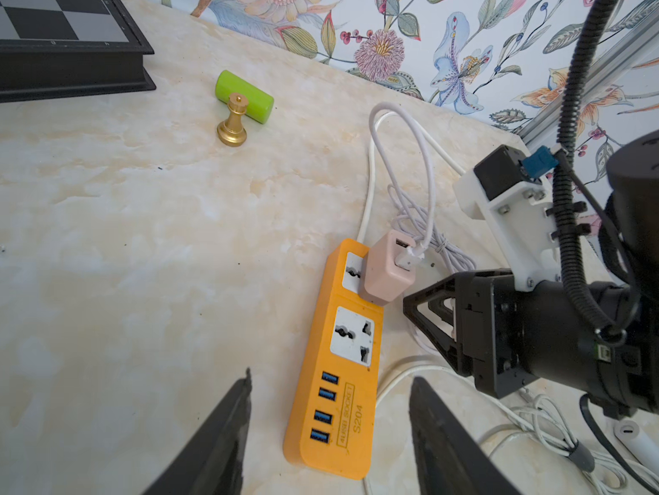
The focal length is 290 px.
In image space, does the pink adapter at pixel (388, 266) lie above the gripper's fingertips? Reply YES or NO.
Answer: YES
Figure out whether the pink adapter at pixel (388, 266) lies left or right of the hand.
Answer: Right
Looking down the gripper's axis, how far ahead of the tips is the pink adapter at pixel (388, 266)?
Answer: 11.0 cm
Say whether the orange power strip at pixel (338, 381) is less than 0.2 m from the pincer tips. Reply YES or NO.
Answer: YES
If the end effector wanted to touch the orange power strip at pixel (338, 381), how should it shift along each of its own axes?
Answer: Right: 0.4 cm, down: 8.1 cm and forward: 6.7 cm
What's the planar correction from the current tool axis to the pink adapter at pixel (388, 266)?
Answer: Right: 4.0 cm and down: 2.4 cm
